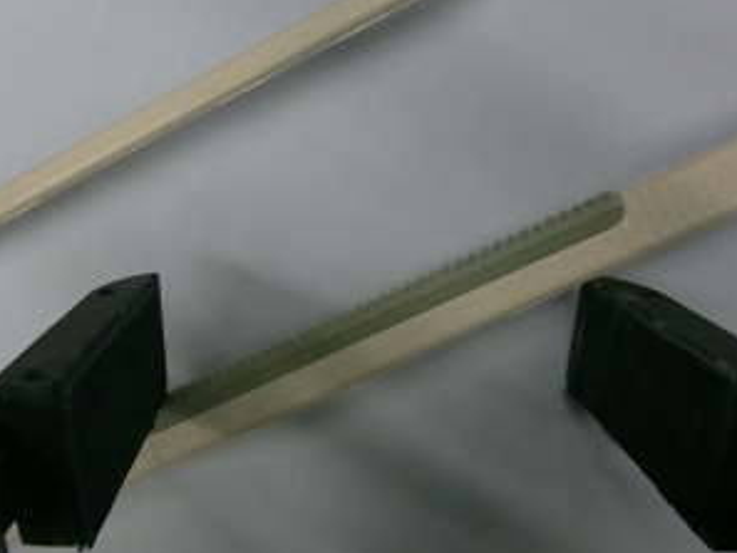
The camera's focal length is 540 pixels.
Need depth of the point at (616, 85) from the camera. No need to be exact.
Approx. 10 centimetres
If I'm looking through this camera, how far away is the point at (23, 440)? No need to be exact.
Approx. 6 centimetres
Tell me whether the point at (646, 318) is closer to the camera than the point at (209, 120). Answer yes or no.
Yes
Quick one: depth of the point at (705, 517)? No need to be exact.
Approx. 7 centimetres
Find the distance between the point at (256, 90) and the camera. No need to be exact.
Approx. 10 centimetres
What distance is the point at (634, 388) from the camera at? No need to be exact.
Approx. 8 centimetres
